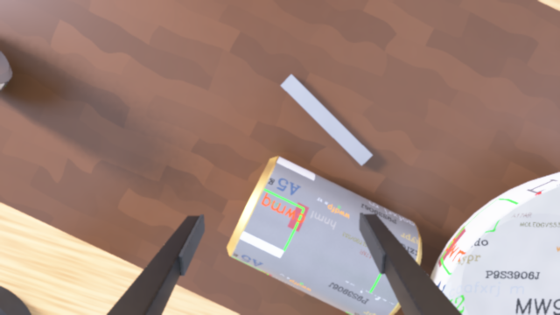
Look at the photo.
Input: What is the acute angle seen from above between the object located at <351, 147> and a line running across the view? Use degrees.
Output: About 44°.
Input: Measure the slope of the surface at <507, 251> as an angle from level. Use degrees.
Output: About 0°.
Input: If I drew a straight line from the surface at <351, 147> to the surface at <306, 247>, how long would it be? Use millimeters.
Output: About 89 millimeters.
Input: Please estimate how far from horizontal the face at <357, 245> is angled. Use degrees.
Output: About 27°.
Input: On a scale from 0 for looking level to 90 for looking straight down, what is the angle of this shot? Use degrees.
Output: About 80°.
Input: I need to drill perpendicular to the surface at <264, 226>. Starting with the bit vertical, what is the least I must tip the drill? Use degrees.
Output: About 6°.
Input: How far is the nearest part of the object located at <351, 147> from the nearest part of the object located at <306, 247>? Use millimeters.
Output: About 24 millimeters.
